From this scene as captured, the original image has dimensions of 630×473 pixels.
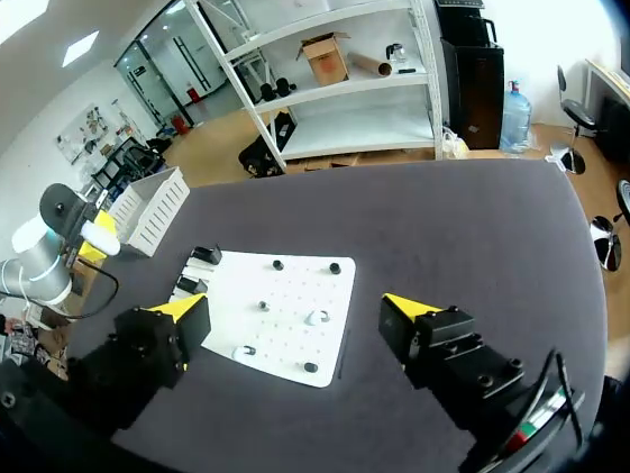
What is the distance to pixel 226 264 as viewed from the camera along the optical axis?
359 mm

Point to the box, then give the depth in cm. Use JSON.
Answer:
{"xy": [152, 207], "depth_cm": 45.0}

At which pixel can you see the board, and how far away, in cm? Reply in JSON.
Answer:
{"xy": [292, 285], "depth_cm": 30.0}

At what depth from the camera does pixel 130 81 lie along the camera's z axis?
2.598 metres

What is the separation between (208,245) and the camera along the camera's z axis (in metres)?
0.412

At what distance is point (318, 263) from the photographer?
0.307 meters

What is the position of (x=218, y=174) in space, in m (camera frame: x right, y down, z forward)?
(-0.971, -0.614, 2.198)

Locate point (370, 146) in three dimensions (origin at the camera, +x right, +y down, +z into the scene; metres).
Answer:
(0.357, -0.567, 1.414)

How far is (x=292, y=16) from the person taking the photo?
1.054 meters

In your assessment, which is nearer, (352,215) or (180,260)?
(352,215)

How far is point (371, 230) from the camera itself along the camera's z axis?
12.49 inches

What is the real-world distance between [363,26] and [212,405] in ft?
5.998

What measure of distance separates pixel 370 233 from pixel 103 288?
70.8 cm

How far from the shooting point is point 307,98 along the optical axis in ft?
3.946

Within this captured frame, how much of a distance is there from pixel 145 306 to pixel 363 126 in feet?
5.383

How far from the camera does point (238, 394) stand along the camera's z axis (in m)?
0.235

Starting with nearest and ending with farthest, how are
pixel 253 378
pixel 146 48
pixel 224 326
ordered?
pixel 253 378, pixel 224 326, pixel 146 48

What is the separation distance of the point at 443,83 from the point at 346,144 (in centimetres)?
88.0

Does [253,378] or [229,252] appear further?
[229,252]
